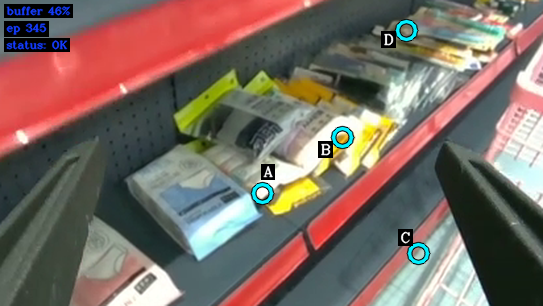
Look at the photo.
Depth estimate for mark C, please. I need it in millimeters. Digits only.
1239
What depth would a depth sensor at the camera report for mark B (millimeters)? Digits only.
745
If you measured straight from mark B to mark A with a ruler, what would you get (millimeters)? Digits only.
179
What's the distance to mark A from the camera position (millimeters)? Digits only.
662
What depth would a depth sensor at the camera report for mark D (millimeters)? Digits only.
1096
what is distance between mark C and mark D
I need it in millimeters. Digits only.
607
